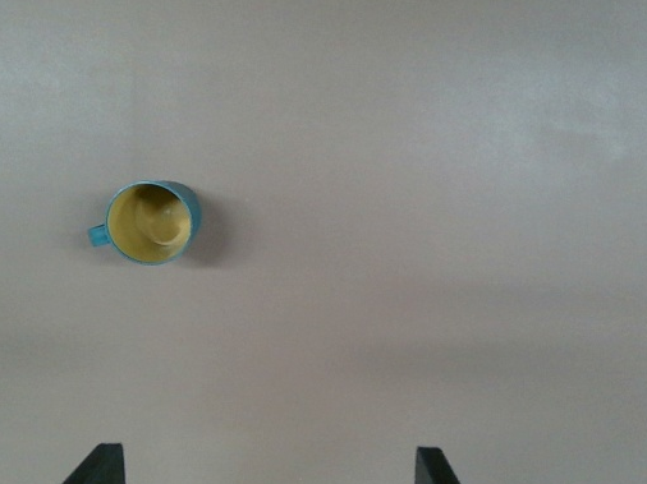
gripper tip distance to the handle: 16 inches
